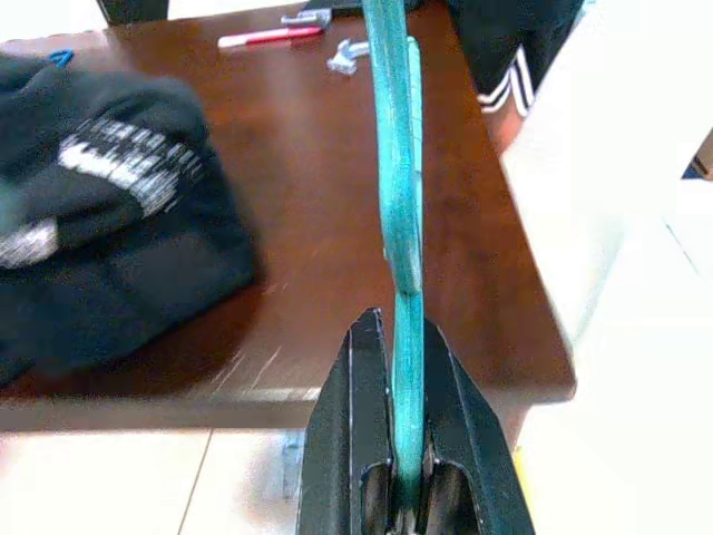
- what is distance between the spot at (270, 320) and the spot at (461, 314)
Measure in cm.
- 10.4 centimetres.
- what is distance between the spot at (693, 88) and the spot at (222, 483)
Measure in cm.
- 96.1 centimetres.
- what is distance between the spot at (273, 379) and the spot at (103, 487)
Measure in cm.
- 95.6 centimetres.
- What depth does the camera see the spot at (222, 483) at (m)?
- 0.909 metres.
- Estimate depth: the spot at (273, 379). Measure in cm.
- 22.4 centimetres.
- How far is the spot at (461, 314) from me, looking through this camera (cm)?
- 23.2 centimetres.
